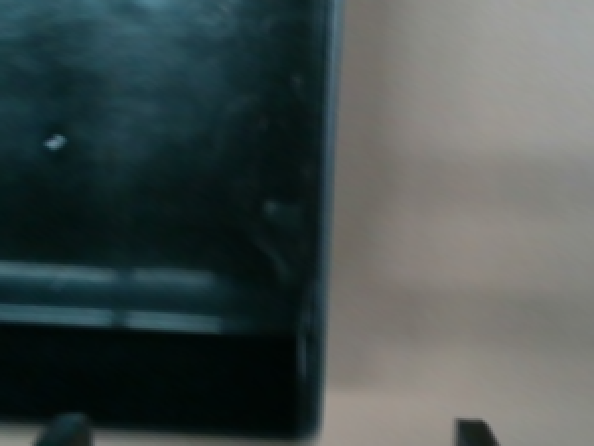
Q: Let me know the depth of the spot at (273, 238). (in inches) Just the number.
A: 14.3
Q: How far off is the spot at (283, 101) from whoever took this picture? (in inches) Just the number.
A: 13.4
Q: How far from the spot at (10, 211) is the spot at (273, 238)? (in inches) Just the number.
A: 6.1
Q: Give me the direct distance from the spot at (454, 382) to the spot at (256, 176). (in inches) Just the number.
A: 7.0
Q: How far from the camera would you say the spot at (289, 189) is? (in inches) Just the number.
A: 13.9
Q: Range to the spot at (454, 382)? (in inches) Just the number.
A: 15.1
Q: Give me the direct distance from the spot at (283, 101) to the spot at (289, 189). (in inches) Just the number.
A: 2.0
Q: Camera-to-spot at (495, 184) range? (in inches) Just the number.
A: 13.7
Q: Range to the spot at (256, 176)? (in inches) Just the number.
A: 13.9
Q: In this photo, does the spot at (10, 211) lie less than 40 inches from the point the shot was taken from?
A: yes
